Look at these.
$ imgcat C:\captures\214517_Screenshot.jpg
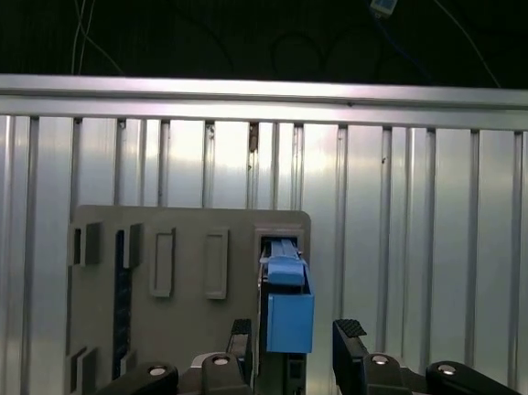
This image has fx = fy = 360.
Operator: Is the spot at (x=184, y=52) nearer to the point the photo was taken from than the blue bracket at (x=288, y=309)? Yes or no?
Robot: no
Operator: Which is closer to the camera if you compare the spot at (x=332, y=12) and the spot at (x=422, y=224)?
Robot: spot at (x=422, y=224)
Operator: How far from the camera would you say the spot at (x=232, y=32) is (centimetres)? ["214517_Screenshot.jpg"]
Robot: 115.5
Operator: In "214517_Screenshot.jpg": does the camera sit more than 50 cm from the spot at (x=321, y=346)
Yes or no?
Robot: no
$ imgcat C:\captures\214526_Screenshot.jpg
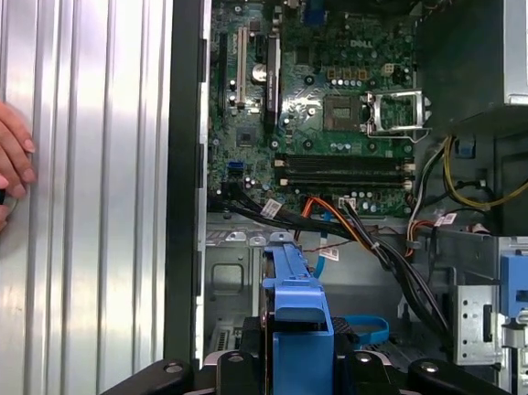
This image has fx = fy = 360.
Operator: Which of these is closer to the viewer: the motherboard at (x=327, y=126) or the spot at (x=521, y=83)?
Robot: spot at (x=521, y=83)
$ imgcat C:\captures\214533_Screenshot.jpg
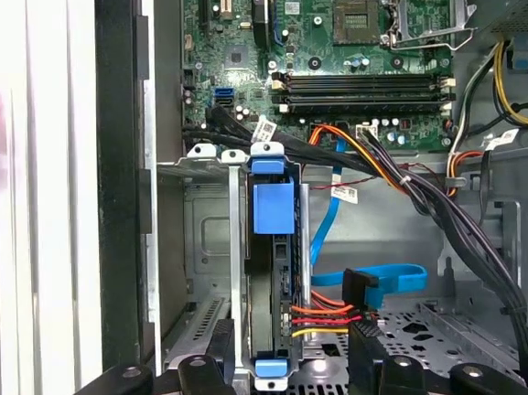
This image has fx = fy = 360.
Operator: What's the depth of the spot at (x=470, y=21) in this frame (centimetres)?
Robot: 30.2
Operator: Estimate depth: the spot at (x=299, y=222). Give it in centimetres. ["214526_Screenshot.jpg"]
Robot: 34.7
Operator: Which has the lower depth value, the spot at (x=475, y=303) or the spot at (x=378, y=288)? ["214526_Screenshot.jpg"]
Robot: spot at (x=475, y=303)
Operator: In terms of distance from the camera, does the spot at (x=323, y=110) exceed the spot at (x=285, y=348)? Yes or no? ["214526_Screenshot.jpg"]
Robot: yes
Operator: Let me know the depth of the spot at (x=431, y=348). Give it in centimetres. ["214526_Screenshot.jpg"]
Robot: 37.9
